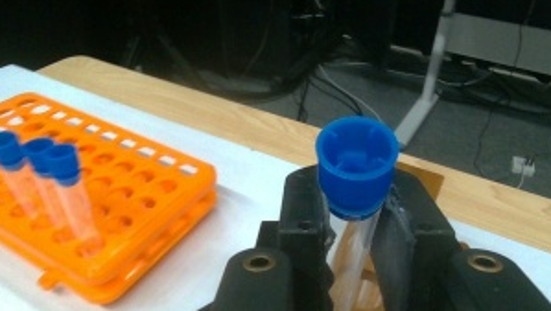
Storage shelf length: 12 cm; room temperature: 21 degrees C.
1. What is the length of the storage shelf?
12 cm
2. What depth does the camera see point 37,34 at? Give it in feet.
4.3 ft
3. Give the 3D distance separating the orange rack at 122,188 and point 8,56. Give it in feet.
3.9 ft
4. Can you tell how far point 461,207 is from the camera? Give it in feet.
1.2 ft
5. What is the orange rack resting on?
A white surface on the table
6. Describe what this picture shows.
A black gripper holds a clear tube with a blue cap above a table, with more capped tubes standing in an orange rack to the left.
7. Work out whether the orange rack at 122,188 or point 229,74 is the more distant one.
point 229,74
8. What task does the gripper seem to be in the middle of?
It seems to be moving a test tube to or from a rack.
